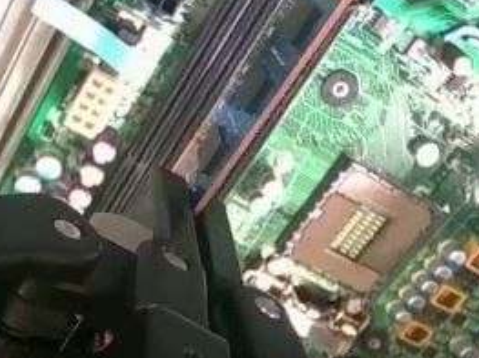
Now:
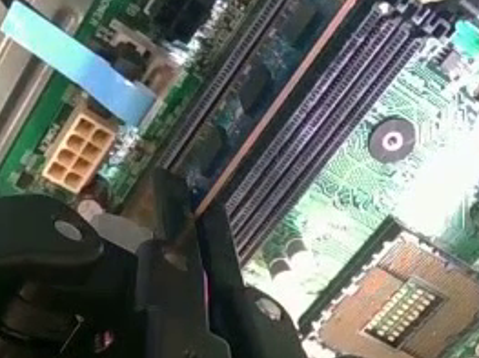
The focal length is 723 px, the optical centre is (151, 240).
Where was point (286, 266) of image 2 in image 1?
[261, 194]
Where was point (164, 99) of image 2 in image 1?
[158, 62]
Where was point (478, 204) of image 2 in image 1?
[414, 139]
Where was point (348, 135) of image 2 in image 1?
[304, 86]
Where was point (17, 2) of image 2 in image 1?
out of view
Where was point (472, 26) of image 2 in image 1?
out of view
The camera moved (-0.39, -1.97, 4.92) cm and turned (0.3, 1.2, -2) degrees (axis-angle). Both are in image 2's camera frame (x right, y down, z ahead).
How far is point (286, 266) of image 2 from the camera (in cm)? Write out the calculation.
Match in image 1: (261, 194)
Lens distortion: small
With the camera's turn undone = (261, 194) rotated by (-0.3, -1.2, 2) degrees = (247, 202)
Shift in y = 202 - 266 = -64 px
Pixels from centre = 202 - 240 = -38 px
Depth = (focal length · move down - pixels from centre · move ahead) / shift = (723 · (-1.97) - (-38) · 4.92) / (-64) = (-1424.31 - (-186.96)) / (-64) = -1237.35 / (-64) = 19.3 cm
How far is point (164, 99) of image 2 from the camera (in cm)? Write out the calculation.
Match in image 1: (158, 62)
Lens distortion: small
With the camera's turn undone = (158, 62) rotated by (-0.3, -1.2, 2) degrees = (149, 66)
Shift in y = 66 - 99 = -33 px
Pixels from centre = 66 - 240 = -174 px
Depth = (focal length · move down - pixels from centre · move ahead) / shift = (723 · (-1.97) - (-174) · 4.92) / (-33) = (-1424.31 - (-856.08)) / (-33) = -568.23 / (-33) = 17.2 cm
